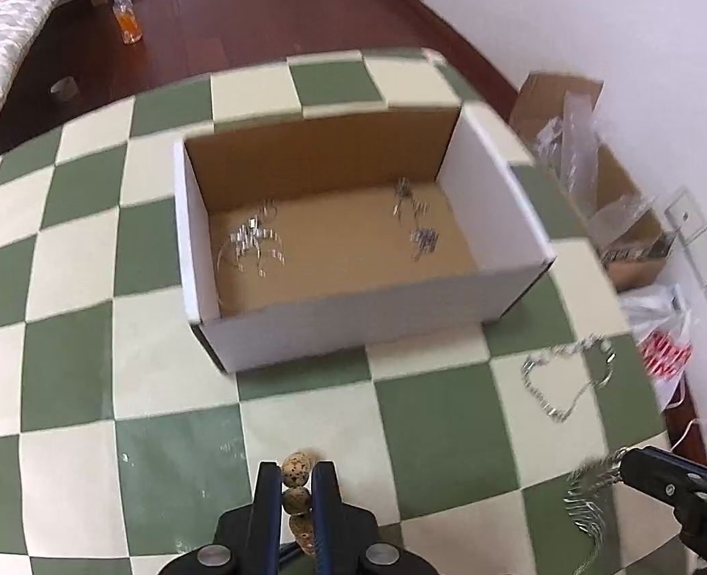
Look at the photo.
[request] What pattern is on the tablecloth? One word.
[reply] Checkered
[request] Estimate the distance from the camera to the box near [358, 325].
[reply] Looks like 8.4 in.
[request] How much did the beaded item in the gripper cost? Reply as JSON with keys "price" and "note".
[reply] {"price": null, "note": "The price can't be told from the photo."}
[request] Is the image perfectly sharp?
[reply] No, somewhat soft and blurry
